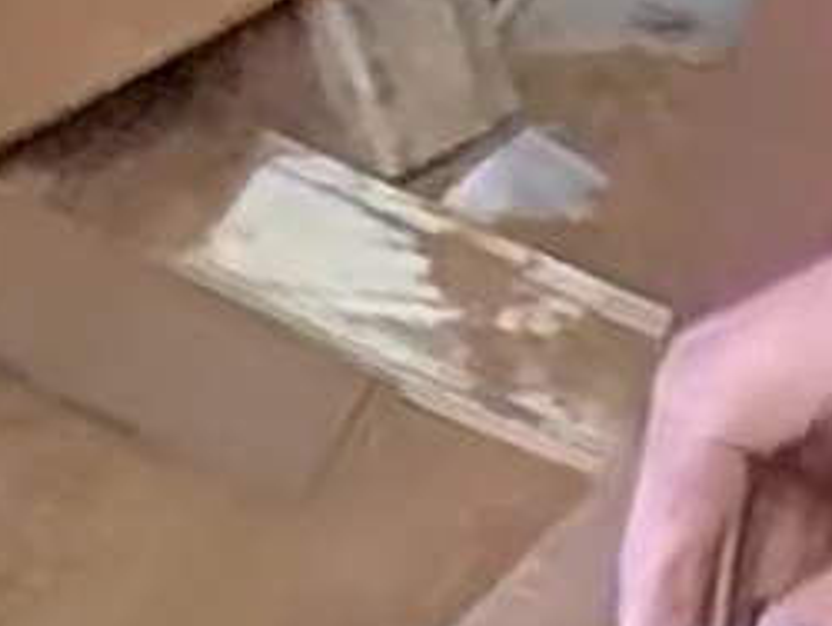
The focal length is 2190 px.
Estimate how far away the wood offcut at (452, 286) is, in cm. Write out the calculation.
Edge pixels: (215, 213), (642, 400)
True span ≈ 30.9 cm
Span in the image = √((642 − 215)² + (400 − 213)²) = 466 px
Depth = focal length × true span / span in the image = 2190 × 30.9 / 466 = 145.2 cm
